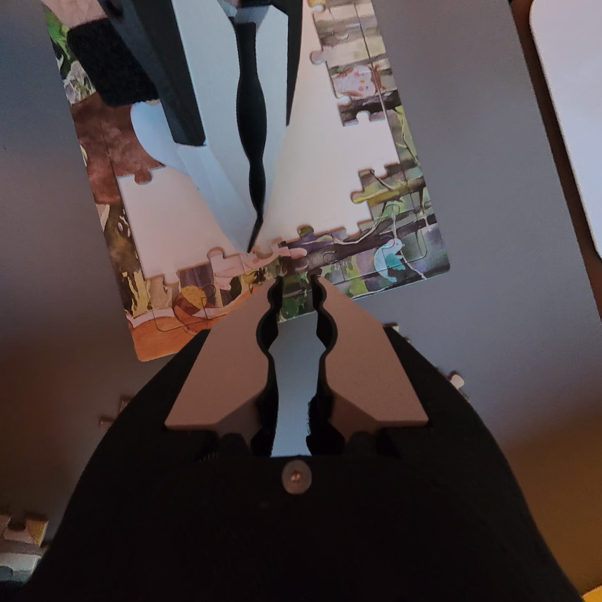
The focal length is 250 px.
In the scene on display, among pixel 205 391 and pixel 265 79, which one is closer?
pixel 205 391

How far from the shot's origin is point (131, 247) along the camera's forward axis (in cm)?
16.0

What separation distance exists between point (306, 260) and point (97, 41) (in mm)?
126

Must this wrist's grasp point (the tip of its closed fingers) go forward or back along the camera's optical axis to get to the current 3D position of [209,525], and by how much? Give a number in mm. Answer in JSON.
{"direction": "back", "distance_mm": 109}

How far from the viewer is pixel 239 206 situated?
0.120 m

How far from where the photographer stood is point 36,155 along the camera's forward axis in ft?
0.517

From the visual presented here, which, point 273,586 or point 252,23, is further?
point 252,23

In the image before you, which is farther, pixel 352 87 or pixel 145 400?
pixel 352 87

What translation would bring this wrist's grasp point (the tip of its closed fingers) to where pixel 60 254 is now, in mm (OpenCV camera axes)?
(-147, -16, 3)

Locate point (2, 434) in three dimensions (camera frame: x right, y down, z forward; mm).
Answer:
(-177, 79, 149)

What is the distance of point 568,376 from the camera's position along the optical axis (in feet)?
0.598

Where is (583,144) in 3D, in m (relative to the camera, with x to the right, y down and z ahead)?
(0.210, -0.117, 0.188)

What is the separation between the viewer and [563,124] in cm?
18.8

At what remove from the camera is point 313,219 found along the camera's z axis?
0.562 feet

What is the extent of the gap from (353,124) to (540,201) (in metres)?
0.149

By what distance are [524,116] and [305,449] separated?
0.286m

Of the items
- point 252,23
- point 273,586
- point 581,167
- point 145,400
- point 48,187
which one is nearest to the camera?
point 273,586

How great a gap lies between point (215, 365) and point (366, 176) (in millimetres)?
161

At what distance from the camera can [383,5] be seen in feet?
0.596

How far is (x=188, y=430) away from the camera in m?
0.063

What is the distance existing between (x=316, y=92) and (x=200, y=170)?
12.8cm

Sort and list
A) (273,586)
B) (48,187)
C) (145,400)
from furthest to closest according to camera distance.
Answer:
(48,187) → (145,400) → (273,586)

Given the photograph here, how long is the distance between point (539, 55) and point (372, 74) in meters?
0.134

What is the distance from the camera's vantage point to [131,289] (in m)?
0.159

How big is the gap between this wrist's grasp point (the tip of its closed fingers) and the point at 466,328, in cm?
12.4

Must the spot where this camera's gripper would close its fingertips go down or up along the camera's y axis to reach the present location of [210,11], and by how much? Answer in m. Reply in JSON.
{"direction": "up", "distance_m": 0.076}

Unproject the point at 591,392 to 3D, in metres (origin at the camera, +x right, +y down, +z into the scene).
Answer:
(0.211, 0.066, 0.183)
